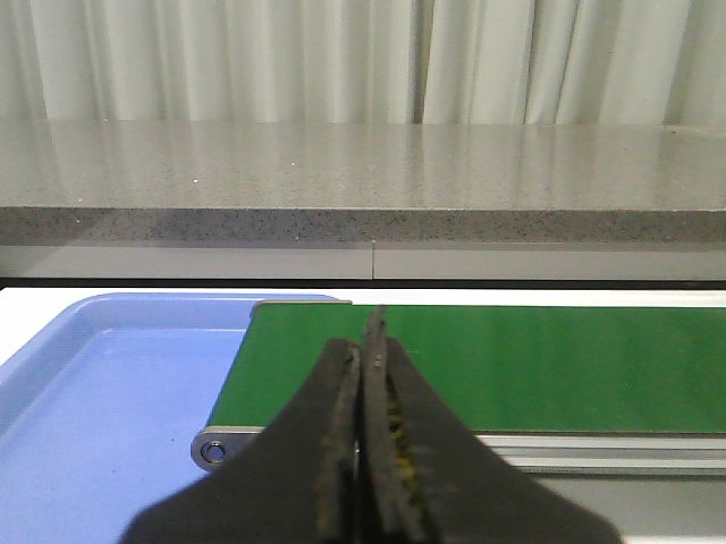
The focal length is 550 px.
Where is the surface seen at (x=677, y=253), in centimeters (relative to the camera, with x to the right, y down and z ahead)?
(35.1, 0.7, 62.8)

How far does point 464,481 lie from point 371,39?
3.925 ft

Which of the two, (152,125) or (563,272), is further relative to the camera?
(152,125)

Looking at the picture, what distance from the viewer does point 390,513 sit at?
0.222 feet

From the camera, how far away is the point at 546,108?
120.5 centimetres

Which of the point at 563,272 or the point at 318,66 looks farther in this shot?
the point at 318,66

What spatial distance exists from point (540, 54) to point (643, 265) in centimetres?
68.5

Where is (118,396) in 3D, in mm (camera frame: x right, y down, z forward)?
(-192, 117, 439)

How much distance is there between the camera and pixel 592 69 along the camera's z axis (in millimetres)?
1186

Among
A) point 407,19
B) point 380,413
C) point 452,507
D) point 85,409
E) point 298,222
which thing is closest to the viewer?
point 452,507

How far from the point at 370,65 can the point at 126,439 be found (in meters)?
0.970

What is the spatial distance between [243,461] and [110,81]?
4.138ft

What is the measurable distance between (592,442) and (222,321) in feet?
1.151

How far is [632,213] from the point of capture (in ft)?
1.974

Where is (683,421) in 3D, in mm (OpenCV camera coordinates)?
(179, 98, 314)

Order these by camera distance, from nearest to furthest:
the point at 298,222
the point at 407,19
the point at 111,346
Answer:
the point at 111,346 < the point at 298,222 < the point at 407,19

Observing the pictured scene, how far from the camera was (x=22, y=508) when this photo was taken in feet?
1.100

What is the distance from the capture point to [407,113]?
122.0 centimetres

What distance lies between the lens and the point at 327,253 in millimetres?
627

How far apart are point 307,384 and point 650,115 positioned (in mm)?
1324

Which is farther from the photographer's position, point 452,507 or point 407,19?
point 407,19

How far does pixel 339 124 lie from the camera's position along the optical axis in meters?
1.216

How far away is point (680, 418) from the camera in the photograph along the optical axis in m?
0.316
